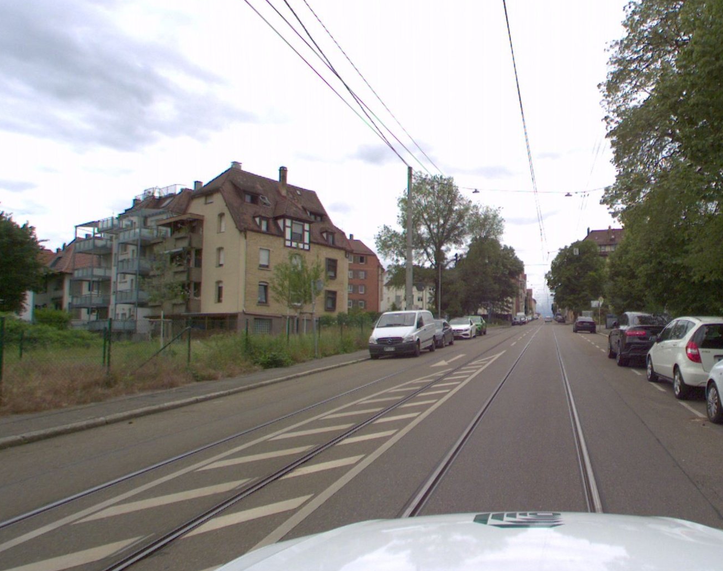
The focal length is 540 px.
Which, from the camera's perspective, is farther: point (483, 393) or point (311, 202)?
point (311, 202)

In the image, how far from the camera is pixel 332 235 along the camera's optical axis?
188 ft

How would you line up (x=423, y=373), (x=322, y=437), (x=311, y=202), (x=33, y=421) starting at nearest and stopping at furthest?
(x=322, y=437), (x=33, y=421), (x=423, y=373), (x=311, y=202)

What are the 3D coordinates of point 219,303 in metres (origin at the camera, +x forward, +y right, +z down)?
(51.44, -11.36, 1.65)

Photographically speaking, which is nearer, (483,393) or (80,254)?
(483,393)

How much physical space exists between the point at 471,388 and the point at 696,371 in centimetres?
441

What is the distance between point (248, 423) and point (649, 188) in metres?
13.7

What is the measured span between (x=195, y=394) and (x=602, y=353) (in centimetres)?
1452

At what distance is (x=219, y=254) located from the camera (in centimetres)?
5260

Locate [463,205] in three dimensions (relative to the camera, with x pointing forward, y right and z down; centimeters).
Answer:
(7244, 1421, -1078)

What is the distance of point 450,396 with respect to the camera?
9.71m

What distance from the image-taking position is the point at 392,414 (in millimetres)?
8450

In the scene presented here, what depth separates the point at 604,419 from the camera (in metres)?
7.00

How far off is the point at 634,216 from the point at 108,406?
1466 cm

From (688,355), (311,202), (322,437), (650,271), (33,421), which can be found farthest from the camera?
(311,202)

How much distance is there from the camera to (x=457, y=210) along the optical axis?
231ft

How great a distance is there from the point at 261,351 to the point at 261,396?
652 cm

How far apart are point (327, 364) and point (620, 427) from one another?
42.2 feet

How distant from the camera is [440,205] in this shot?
68992mm

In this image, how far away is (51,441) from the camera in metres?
8.50

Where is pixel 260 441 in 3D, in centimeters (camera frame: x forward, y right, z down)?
(712, -115, 191)

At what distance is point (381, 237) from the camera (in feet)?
245

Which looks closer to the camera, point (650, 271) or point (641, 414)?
point (641, 414)
